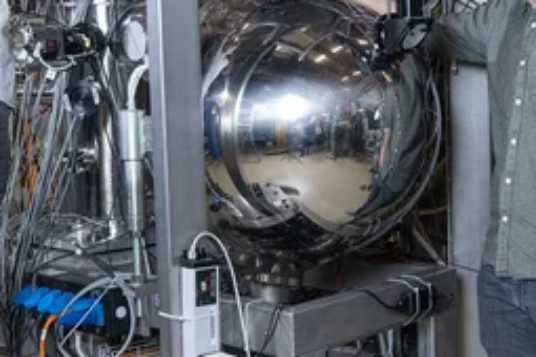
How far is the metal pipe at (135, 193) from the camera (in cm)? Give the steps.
Endpoints: (132, 107), (135, 275)
Physical span ≈ 32.9 cm
Span in pixels = √((135 − 132)² + (275 − 107)²) = 168 px
Focal length ≈ 1290 px
Depth = focal length × physical span ÷ span in pixels = 1290 × 32.9 ÷ 168 = 252.6 cm
